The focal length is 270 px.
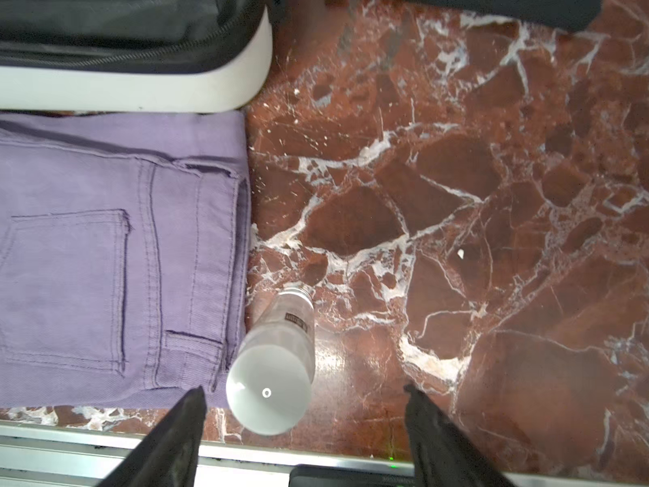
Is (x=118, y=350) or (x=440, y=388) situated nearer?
(x=118, y=350)

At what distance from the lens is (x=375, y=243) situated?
0.826ft

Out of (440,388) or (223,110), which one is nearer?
(223,110)

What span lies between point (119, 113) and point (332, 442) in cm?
33.2

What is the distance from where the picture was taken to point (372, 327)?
0.252m

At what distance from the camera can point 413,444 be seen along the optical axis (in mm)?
89

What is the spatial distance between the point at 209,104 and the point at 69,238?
161mm

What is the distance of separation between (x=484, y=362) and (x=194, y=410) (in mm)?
257

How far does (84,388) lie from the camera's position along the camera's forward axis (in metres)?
0.216

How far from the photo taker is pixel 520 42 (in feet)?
0.837

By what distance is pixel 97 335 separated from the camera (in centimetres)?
21.7

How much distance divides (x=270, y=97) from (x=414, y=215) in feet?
0.536

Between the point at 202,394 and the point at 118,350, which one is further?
the point at 118,350

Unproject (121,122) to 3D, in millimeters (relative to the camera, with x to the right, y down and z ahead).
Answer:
(-175, -97, 222)

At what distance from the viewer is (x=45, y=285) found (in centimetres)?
21.8

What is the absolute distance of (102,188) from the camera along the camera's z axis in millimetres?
206

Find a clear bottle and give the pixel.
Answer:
[280, 337]

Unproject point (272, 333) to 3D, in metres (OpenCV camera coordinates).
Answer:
(-0.024, 0.038, 0.123)
